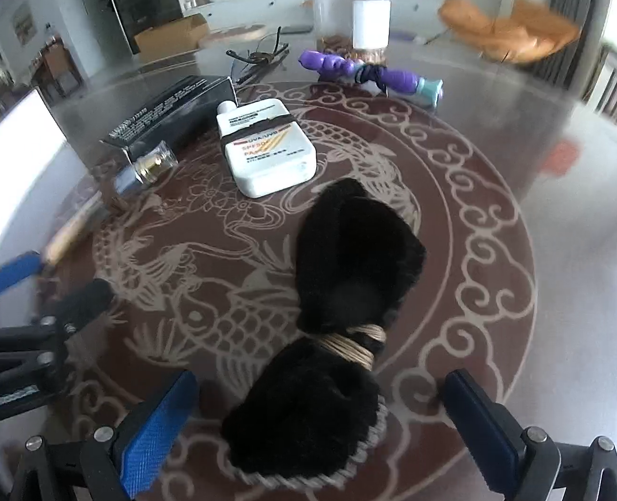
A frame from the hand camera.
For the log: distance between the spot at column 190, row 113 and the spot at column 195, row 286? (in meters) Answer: That's roughly 0.144 meters.
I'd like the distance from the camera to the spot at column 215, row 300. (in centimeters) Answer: The spot at column 215, row 300 sits about 14.0 centimeters away.
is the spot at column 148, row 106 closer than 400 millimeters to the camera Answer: yes
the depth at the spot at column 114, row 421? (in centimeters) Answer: I'd say 10.7 centimeters.
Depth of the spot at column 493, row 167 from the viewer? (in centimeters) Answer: Maybe 18.0 centimeters.
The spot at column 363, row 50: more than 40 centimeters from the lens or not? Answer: no
